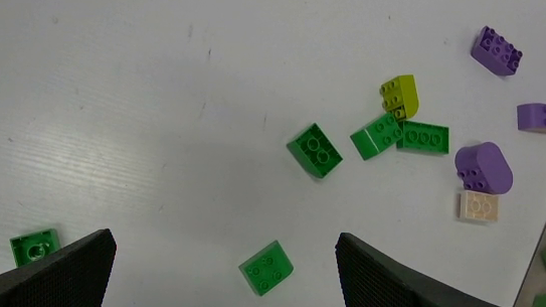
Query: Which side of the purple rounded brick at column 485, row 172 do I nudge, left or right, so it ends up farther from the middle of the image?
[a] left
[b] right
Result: [a] left
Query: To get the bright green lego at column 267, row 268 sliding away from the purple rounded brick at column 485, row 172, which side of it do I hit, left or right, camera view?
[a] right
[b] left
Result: [a] right
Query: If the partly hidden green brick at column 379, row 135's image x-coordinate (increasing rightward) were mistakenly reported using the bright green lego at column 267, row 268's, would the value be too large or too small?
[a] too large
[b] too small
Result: [b] too small
